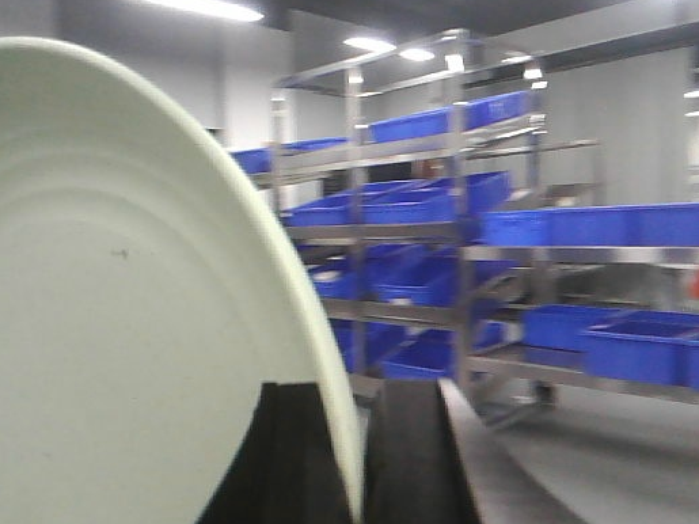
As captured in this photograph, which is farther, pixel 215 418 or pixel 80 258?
pixel 80 258

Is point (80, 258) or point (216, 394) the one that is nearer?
point (216, 394)

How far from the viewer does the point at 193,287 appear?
0.172 meters

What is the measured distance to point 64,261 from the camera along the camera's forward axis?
0.199 m

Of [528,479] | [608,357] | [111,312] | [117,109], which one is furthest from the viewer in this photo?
[608,357]

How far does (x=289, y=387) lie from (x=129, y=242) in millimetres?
91

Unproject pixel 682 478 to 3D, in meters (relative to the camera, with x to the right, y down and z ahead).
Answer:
(1.072, 0.698, 2.190)

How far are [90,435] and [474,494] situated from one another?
13.0 centimetres

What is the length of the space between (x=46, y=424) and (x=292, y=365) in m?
0.087

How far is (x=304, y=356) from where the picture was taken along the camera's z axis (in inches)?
5.65

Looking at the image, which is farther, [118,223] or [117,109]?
[118,223]

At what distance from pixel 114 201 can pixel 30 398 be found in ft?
0.200

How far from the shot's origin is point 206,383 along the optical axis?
167 mm

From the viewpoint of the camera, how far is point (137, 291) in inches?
7.20

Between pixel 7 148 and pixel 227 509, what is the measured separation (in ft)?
0.490

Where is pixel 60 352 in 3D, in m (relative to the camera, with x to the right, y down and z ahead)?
(-0.082, 0.025, 0.192)

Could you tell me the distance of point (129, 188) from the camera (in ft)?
0.613

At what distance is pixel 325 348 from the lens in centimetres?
11.5

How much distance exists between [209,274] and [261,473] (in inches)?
3.23

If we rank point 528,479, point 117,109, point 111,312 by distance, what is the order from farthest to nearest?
1. point 111,312
2. point 117,109
3. point 528,479

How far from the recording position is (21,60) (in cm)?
16.7

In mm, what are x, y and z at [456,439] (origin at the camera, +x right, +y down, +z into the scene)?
(16, 26, 99)

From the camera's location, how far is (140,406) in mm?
177
